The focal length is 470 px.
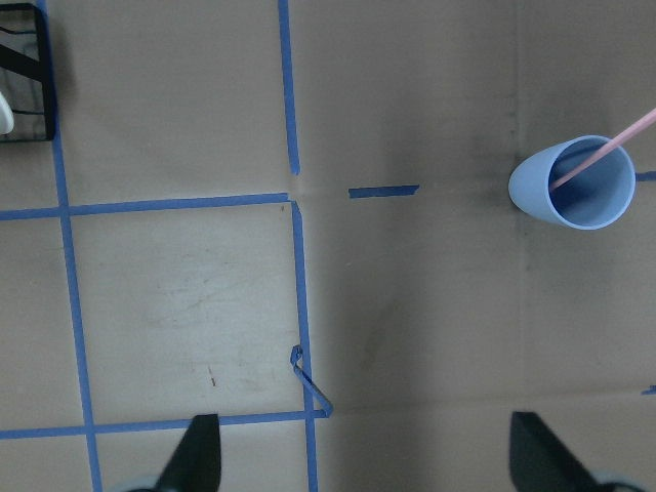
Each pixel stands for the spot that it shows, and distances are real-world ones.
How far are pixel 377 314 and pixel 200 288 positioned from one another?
19.2cm

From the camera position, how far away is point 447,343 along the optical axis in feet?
1.703

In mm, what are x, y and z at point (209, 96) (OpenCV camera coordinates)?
(-125, -151, 483)

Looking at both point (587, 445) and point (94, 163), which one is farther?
point (587, 445)

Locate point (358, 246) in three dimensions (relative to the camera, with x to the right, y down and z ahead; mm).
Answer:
(27, 1, 505)

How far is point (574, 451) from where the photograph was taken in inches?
21.16

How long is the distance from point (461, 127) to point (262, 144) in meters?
0.207

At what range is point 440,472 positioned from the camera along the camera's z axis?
0.536m

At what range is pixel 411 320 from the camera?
515 millimetres

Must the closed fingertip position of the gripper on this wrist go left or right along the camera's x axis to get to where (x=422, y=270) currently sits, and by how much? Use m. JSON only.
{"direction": "right", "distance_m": 0.085}

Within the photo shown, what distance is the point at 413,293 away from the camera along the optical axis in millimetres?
512

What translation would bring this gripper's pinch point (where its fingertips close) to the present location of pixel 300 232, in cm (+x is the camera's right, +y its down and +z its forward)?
(-4.5, -7.2, 34.1)

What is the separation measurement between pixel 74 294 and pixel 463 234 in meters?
0.419

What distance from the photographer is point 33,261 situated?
496 millimetres

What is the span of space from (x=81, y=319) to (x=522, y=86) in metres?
0.524

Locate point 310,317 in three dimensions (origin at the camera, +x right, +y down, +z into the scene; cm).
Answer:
(-2.4, 7.8, 51.2)

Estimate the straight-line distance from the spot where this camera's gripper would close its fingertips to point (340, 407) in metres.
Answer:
0.383

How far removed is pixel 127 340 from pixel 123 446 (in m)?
0.121

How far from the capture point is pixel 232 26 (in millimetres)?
476

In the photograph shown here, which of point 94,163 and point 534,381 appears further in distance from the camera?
point 534,381

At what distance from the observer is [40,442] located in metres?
0.519

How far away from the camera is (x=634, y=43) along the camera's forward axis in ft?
1.602

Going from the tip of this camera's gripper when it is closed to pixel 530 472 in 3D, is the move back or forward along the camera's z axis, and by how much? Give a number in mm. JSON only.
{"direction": "back", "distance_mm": 30}

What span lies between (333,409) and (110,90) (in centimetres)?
41.0

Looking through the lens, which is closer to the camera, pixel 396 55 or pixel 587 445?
pixel 396 55
